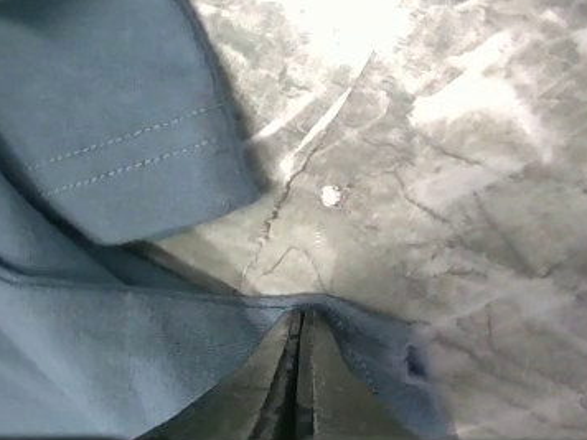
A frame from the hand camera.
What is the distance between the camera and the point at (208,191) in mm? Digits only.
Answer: 129
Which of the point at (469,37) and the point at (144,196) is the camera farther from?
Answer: point at (144,196)
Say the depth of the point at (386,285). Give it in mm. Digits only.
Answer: 137
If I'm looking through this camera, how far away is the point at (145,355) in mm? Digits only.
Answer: 142
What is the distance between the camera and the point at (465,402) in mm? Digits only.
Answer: 143
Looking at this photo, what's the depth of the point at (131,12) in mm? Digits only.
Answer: 126
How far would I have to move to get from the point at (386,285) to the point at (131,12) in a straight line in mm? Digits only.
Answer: 74
